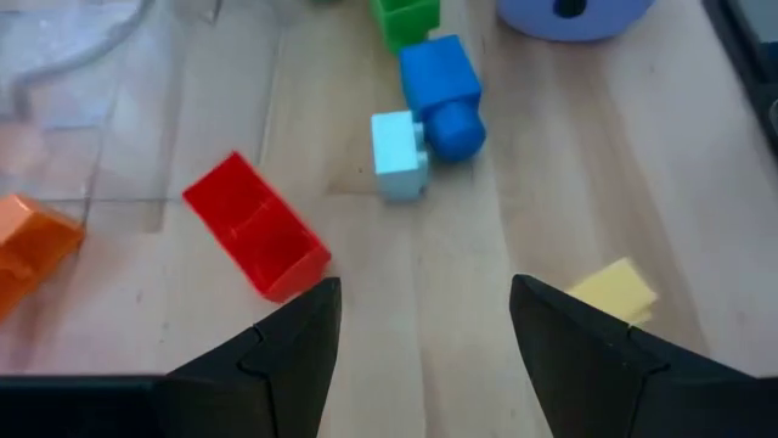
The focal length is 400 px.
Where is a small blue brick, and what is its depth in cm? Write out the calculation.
Location: (441, 85)
Endpoints: (428, 41), (463, 159)
Size in the image = √((463 − 428)² + (159 − 41)²) = 123 px
Physical size ≈ 6.2 cm
Depth = focal length × physical size ÷ size in the image = 400 × 6.2 ÷ 123 = 20.2 cm
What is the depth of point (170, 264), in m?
0.20
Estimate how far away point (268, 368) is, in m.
0.06
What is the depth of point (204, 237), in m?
0.20
